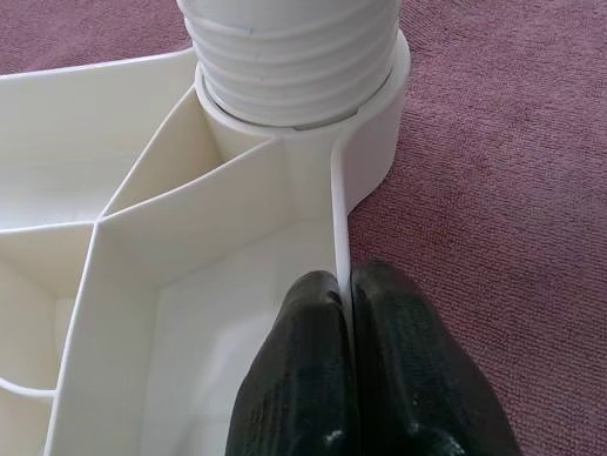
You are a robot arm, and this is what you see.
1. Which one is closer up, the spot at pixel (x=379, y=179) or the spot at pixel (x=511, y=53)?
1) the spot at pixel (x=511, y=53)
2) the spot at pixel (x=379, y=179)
2
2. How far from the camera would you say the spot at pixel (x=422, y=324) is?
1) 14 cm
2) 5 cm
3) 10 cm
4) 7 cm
4
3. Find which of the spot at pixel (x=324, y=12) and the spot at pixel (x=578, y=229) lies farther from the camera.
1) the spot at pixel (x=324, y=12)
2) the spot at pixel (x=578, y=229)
2
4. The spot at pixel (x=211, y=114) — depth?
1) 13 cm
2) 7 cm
1
